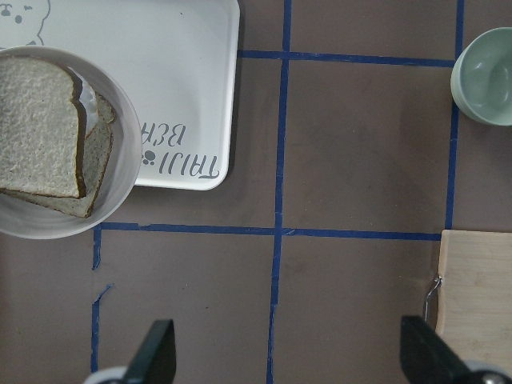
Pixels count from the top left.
The approach-axis offset between the TCP and the plate located at (27, 220) is 20.3 cm.
The distance separating the bread located at (42, 142) from the fingertips is 27.7 cm.
Measured sideways from the fingers, the position of the plate located at (27, 220) is 23.7 cm left.
In the gripper's frame, the plate located at (27, 220) sits relative to its pointing line, up or down, at 1.2 cm up.
